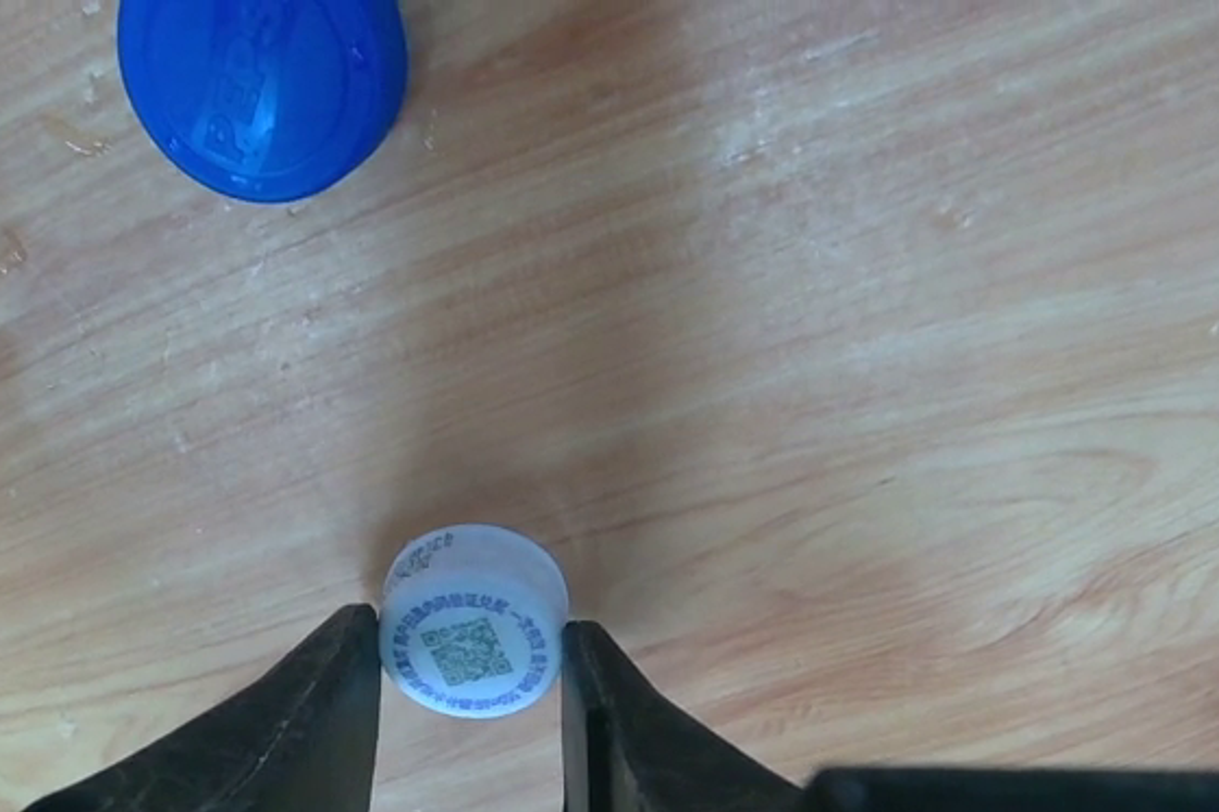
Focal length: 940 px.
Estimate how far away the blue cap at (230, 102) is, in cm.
10.3
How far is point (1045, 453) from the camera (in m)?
0.13
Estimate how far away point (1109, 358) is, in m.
0.12
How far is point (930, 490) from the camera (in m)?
0.14
